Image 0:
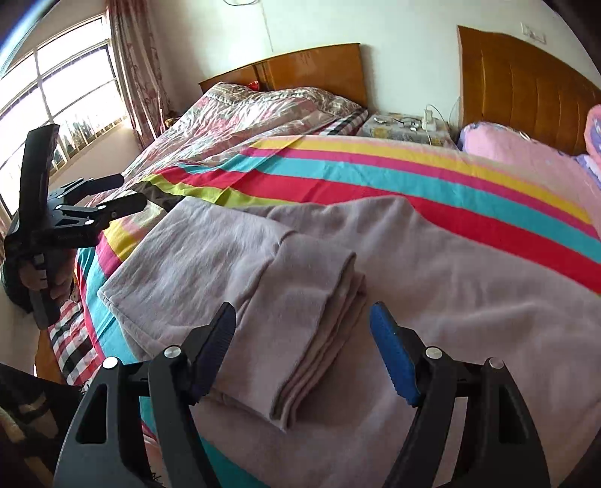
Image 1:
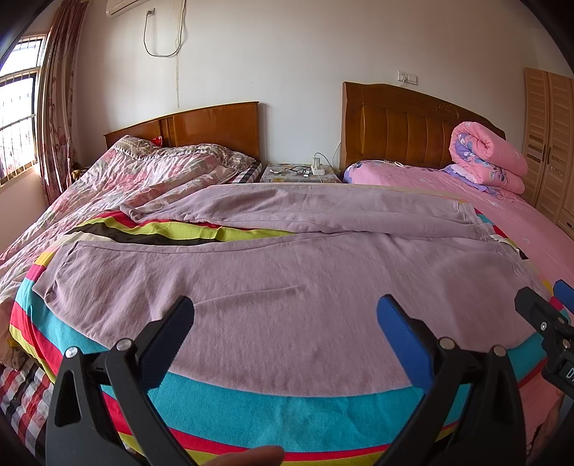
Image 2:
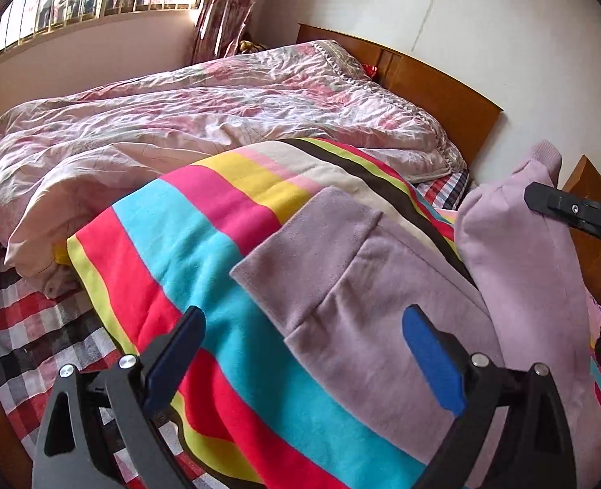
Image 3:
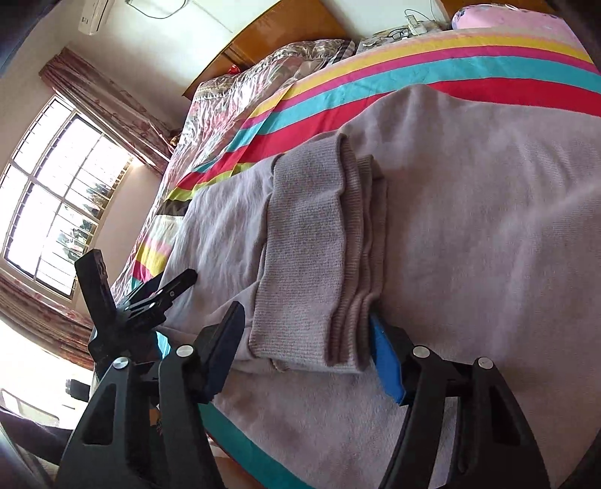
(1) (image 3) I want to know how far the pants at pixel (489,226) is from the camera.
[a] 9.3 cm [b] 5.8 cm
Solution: a
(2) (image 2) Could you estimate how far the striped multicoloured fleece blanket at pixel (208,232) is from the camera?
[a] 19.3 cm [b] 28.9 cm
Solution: a
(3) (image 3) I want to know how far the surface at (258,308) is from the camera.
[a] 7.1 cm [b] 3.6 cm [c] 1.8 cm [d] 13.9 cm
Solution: d
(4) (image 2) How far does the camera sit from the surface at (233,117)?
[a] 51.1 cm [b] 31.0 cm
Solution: a
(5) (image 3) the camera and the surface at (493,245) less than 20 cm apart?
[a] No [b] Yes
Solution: b
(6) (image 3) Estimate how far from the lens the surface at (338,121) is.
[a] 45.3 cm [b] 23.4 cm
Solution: b
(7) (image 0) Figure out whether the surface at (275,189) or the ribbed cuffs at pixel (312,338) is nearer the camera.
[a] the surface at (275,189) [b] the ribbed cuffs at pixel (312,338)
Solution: b
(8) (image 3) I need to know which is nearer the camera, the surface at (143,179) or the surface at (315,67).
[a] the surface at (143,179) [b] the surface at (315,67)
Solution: b
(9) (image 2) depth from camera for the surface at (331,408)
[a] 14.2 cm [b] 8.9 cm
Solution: a
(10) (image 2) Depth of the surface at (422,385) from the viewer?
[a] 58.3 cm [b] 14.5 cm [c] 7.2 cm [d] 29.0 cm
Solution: b
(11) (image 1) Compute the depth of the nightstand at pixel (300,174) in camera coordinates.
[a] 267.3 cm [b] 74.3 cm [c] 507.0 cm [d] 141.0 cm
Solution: d
